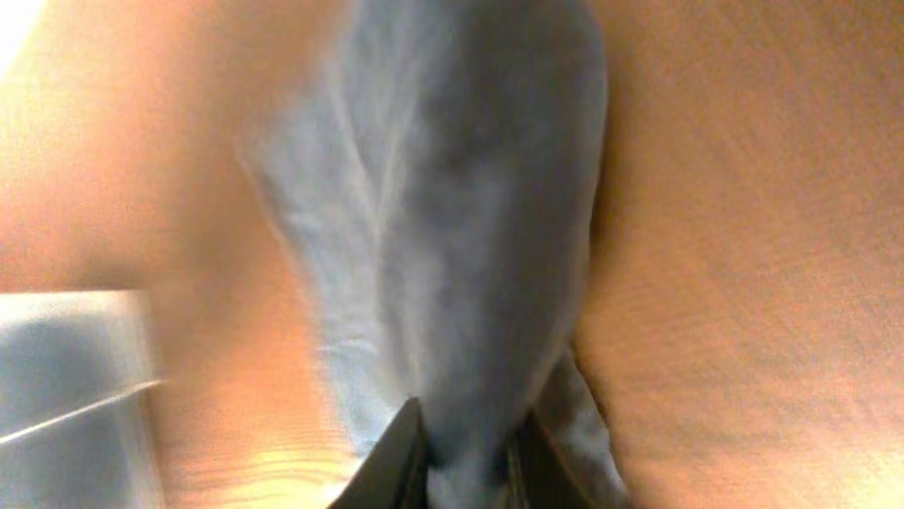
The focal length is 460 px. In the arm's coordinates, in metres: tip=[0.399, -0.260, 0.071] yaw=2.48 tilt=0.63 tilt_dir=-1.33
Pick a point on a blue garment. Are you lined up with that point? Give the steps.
Blue garment: pixel (431, 150)
Going straight down, the gripper lands at: (552, 345)
Offset right in the picture: about -0.042 m
Offset up in the picture: about 0.067 m
Picture right, in the arm's axes = (cos(yaw), sin(yaw)) = (cos(2.48), sin(2.48)) = (-0.789, 0.614)
Picture up, in the arm's axes = (-sin(yaw), cos(yaw)) = (-0.614, -0.789)
Move = offset right * picture right + offset up * picture up = -0.042 * (-0.789, 0.614) + 0.067 * (-0.614, -0.789) = (-0.008, -0.079) m
New position = tip + move = (0.399, -0.260) + (-0.008, -0.079) = (0.391, -0.339) m
Length of the move = sqrt((-0.008)^2 + (-0.079)^2) = 0.079 m
Lined up (within 0.02 m)? 0.079 >= 0.02, so no
